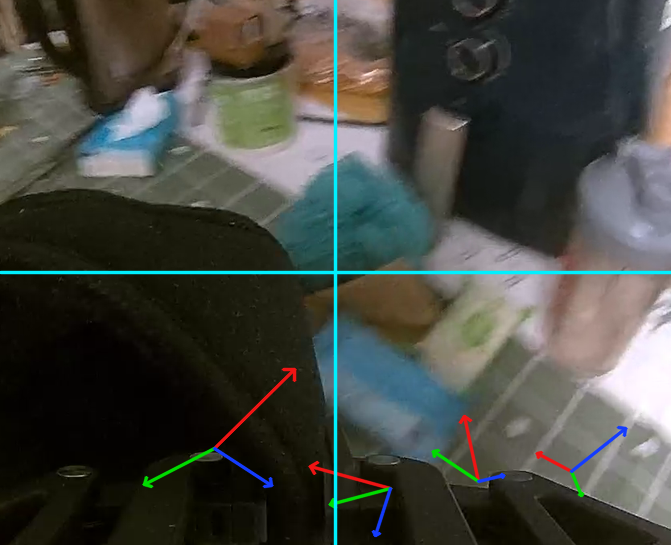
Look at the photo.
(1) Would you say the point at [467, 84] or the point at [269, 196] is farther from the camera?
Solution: The point at [269, 196].
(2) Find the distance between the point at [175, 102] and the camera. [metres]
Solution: 0.664 m.
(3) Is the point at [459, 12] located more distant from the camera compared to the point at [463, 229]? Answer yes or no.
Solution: No.
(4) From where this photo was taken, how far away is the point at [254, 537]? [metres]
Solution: 0.096 m.
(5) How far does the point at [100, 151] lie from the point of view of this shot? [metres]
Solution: 0.608 m.
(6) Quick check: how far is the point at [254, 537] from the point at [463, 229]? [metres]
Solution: 0.482 m.
